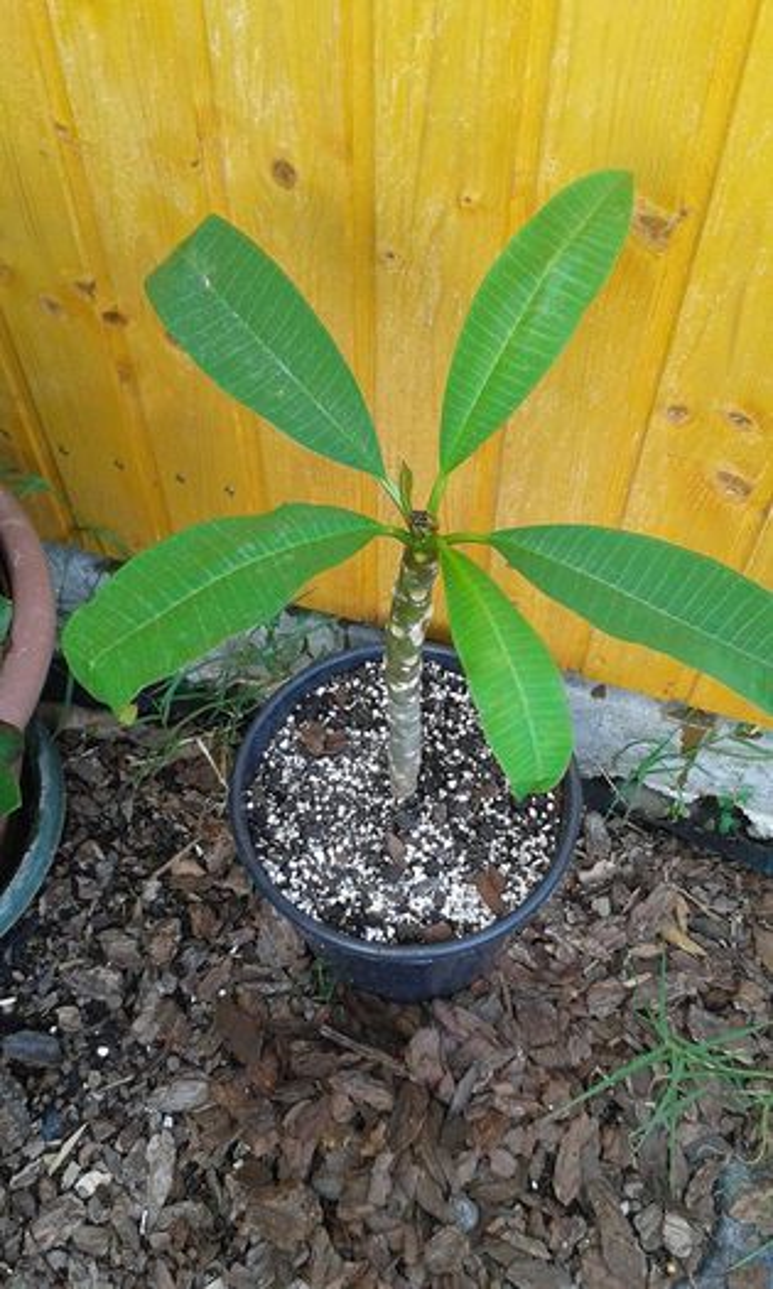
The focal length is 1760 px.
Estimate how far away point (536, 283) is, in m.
0.941
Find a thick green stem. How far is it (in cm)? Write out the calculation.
Position in the image: (408, 656)
Endpoints: (398, 799), (418, 516)
Apparent span = sqrt((418 - 398)^2 + (799 - 516)^2) = 284 px
Actual span ≈ 17.3 cm
Depth = focal length * actual span / apparent span = 1760 * 17.3 / 284 = 107.2 cm
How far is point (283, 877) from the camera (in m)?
1.228
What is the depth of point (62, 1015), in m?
1.314
